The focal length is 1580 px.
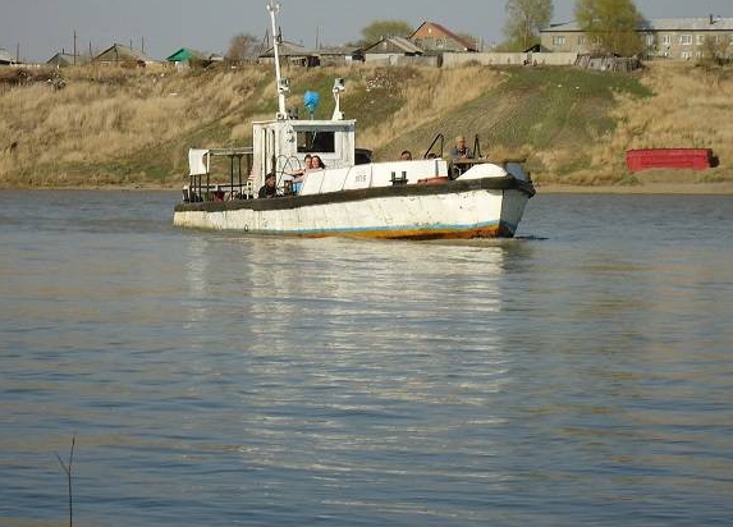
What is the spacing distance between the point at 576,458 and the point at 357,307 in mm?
11545

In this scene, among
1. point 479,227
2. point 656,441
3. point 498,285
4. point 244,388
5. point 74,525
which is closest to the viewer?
point 74,525

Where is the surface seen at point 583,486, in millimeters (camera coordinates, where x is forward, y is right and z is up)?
(11562, 1585, -1627)

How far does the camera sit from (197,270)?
1248 inches

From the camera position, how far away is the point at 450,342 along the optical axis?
19741 mm

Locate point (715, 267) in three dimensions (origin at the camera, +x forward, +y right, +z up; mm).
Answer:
(32621, 7183, -91)

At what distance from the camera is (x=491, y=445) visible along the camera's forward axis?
13.0 meters

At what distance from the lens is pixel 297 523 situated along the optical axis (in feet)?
34.5

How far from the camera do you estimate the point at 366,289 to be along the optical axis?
2661 centimetres

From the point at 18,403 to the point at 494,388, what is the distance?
15.5ft

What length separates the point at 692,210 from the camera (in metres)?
63.8

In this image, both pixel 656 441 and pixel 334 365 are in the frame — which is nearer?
pixel 656 441

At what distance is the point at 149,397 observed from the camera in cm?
1535

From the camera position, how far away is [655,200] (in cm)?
7607

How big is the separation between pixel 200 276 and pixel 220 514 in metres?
19.6

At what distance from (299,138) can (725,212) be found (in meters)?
24.5

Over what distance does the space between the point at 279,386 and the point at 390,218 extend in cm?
2135

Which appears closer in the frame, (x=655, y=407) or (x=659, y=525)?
(x=659, y=525)

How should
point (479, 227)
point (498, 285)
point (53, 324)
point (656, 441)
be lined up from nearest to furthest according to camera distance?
point (656, 441), point (53, 324), point (498, 285), point (479, 227)

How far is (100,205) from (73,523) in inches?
2438

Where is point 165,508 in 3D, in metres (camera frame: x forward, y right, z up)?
(10.82, -1.38, -1.68)

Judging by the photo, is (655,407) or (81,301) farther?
(81,301)

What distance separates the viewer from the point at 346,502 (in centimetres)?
1106
